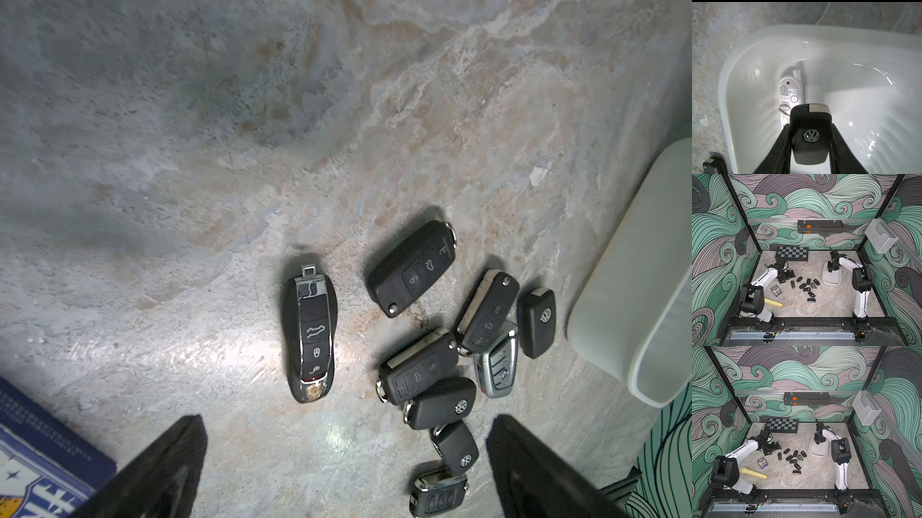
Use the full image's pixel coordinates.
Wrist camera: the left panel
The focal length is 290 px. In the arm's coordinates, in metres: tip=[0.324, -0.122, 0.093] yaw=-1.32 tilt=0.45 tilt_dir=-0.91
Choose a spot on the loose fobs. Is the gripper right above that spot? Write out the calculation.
Loose fobs: at (310, 332)
Where the gripper would land: (292, 328)
Gap right in the image ≈ 0.008 m
Gap up in the image ≈ -0.003 m
Image right, in the arm's axes = (cos(yaw), sin(yaw)) = (cos(-1.32), sin(-1.32)) = (0.248, -0.969)
Image up, in the arm's axes = (-sin(yaw), cos(yaw)) = (0.969, 0.248)
Move = gap right × image right + gap up × image up = 0.008 × (0.248, -0.969) + (-0.003) × (0.969, 0.248) = (-0.001, -0.008) m
Goal = tip + move = (0.324, -0.122) + (-0.001, -0.008) = (0.323, -0.130) m
Length of the move = √((-0.001)² + (-0.008)²) = 0.008 m
Lined up (within 0.02 m)? 0.008 < 0.02, so yes
